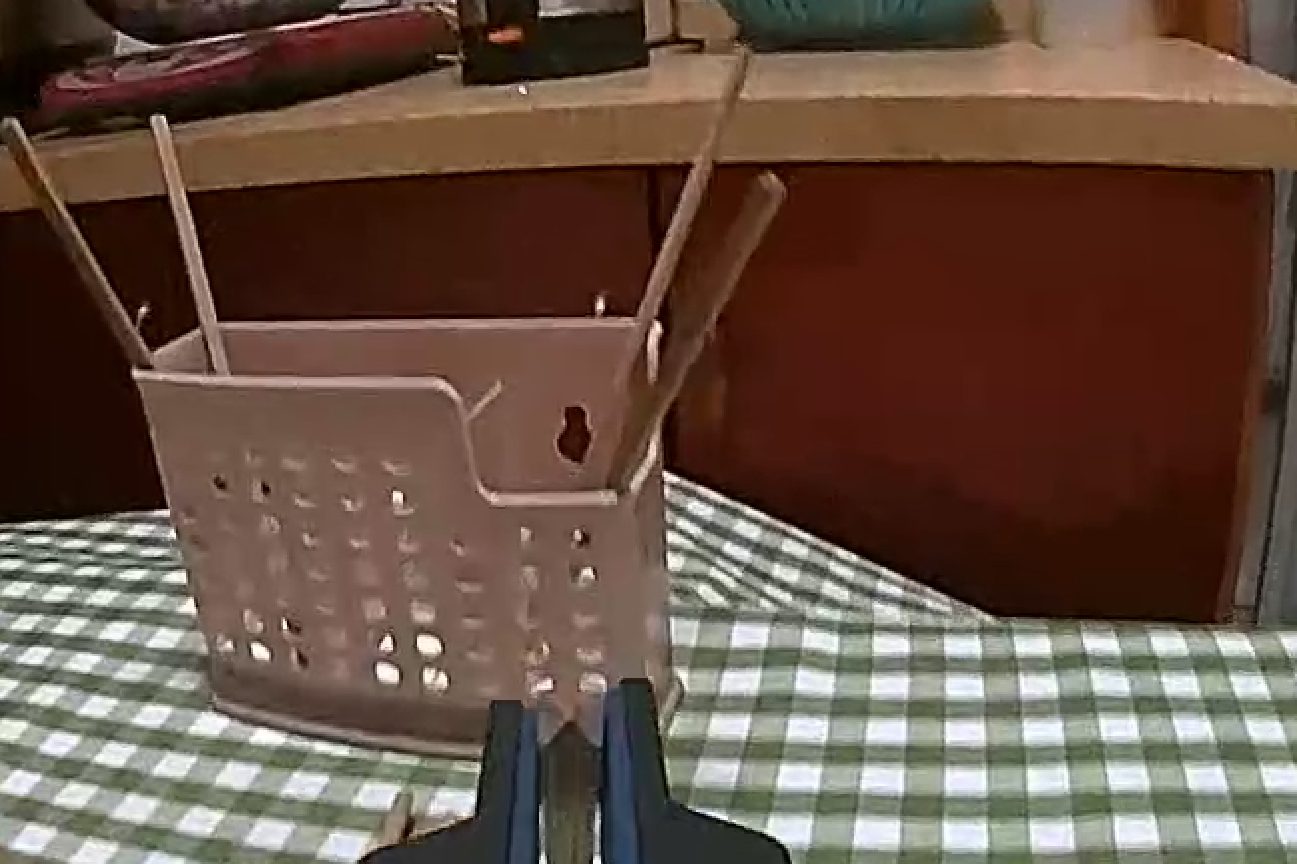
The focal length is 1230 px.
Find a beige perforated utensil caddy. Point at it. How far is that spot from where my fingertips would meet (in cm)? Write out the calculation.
Where the fingertips would meet: pixel (568, 773), depth ≈ 12.9 cm
Beige perforated utensil caddy: pixel (392, 541), depth ≈ 40.9 cm
Forward = object depth − fingertip depth = 40.9 − 12.9 = 28.0 cm
Right of the fingertips ≈ -5.7 cm
Down from the fingertips ≈ -0.1 cm
Distance = √(forward² + right² + down²) = √(28.0² + (-5.7)² + (-0.1)²) = 28.6 cm
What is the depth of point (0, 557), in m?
0.637
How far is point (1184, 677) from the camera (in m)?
0.424
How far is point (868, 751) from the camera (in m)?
0.413
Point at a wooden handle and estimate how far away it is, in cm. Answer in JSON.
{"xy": [180, 208], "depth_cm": 47.1}
